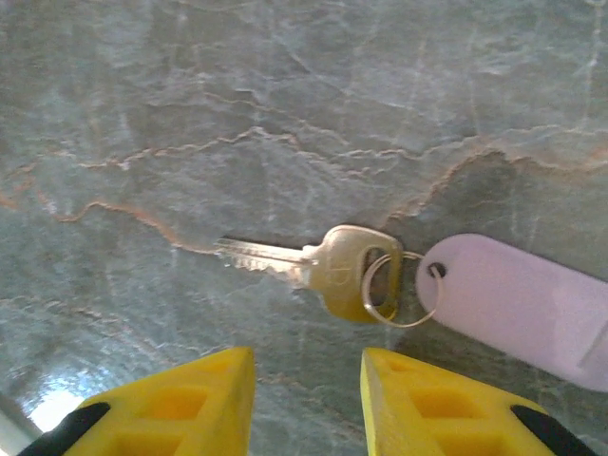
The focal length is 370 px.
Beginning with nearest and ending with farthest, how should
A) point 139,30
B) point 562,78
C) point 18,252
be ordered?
point 562,78 → point 139,30 → point 18,252

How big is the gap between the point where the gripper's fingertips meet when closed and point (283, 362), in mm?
14

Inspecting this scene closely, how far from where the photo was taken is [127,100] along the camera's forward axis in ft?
0.372

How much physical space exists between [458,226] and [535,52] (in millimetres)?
37

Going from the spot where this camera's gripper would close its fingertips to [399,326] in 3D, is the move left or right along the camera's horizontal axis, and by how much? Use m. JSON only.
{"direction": "right", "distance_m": 0.022}

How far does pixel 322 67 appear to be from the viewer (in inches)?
3.51

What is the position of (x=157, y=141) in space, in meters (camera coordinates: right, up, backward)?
(-0.045, 0.025, -0.111)

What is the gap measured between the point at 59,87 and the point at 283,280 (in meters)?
0.101

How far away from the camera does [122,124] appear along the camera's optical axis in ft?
0.379

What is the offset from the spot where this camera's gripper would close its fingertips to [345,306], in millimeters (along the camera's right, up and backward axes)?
(9, 15, -1)

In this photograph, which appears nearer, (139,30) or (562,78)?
(562,78)

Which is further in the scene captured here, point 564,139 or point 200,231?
point 200,231

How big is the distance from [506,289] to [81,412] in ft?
0.276

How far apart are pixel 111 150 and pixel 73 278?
0.168 ft

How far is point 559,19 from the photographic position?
7.0 cm

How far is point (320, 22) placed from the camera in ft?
0.289

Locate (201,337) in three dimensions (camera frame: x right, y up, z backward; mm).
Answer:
(-33, -35, -114)

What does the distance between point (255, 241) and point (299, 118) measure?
0.035 metres

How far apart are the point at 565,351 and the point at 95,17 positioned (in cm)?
15.5

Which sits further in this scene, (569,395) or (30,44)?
(30,44)

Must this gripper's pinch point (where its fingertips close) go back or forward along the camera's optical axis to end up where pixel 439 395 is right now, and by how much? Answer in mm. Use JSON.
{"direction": "back", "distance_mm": 23}

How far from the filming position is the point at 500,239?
80 mm

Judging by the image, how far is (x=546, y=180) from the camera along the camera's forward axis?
0.245ft

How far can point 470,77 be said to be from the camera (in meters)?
0.077

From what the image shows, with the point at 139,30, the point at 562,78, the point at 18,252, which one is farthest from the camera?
the point at 18,252

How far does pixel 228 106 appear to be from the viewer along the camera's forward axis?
100mm

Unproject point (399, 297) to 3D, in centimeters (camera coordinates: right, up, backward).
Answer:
(2.2, -1.8, -9.0)
